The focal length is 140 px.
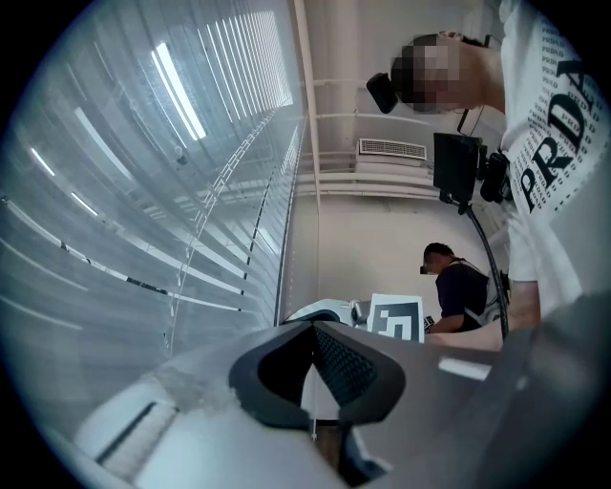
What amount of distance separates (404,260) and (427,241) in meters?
0.510

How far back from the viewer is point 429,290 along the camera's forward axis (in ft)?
4.466

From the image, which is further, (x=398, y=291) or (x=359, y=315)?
(x=398, y=291)

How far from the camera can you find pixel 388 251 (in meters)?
1.612

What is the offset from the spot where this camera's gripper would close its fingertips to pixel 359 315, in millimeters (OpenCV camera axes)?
(57, 37, 57)

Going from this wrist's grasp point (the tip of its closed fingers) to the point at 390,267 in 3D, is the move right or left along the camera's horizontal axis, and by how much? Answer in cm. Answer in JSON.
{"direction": "right", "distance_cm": 95.5}

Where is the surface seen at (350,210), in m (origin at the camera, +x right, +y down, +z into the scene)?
(0.587, -0.467, 1.900)

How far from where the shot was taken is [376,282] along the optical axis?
147.8 cm

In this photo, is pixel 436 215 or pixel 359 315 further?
pixel 436 215

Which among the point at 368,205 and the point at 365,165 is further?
the point at 368,205

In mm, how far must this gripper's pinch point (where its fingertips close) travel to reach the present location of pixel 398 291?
1706

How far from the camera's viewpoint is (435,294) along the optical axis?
1.330 metres

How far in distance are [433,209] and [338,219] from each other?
5.314ft

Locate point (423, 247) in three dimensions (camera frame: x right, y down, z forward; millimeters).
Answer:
(1507, 42, 1590)

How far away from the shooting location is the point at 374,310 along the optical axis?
0.158 meters

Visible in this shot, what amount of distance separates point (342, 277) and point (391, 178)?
4.192 ft

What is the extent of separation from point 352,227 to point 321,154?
3.294ft

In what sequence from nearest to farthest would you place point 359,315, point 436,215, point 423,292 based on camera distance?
point 359,315 < point 423,292 < point 436,215

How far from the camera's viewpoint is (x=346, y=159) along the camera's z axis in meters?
1.578

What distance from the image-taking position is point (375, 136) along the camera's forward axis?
4.539 ft

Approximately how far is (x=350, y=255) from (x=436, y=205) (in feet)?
5.922

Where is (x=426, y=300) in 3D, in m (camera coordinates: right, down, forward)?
(1.359, 0.642, 1.323)

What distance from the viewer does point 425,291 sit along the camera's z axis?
53.78 inches

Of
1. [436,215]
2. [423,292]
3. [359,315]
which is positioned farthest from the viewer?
[436,215]

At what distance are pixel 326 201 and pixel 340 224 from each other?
16.70 inches

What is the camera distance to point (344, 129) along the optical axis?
136.0 centimetres

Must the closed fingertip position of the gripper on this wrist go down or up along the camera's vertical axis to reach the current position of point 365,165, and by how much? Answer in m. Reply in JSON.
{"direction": "up", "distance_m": 0.927}
